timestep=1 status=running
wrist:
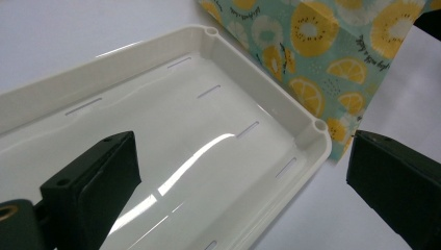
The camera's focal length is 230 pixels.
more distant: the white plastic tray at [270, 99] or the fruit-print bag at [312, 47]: The white plastic tray.
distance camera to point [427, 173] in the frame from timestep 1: 61 millimetres.
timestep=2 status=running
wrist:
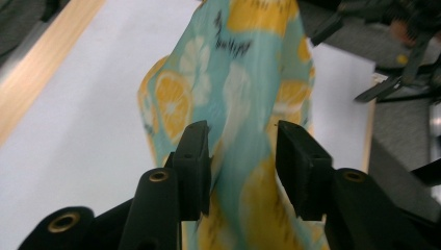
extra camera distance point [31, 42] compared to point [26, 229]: 773 millimetres.
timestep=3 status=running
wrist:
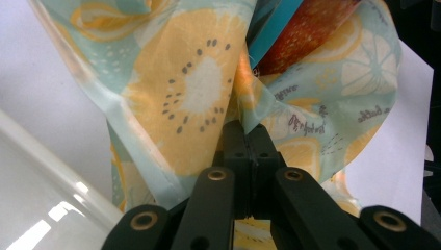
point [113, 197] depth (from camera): 107 millimetres.
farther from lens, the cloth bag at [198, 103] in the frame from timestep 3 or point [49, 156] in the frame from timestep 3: Point [49, 156] in the frame from timestep 3.
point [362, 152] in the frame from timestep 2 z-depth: 369 millimetres.
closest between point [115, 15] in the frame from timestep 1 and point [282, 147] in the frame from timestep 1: Point [282, 147] in the frame from timestep 1.
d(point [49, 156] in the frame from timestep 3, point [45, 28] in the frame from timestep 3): 81 millimetres.
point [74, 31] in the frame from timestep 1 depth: 275 millimetres.
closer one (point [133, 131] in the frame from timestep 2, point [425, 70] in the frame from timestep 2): Point [133, 131] in the frame from timestep 2.
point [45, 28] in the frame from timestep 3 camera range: 138 millimetres.
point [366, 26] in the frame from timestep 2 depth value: 1351 millimetres.
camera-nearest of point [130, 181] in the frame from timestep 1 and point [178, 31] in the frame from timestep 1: Point [130, 181] in the frame from timestep 1.
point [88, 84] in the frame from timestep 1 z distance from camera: 222 millimetres.
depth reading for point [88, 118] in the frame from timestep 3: 130 millimetres.
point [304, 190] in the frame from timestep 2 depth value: 76 millimetres.
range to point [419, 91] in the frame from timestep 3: 324 millimetres.
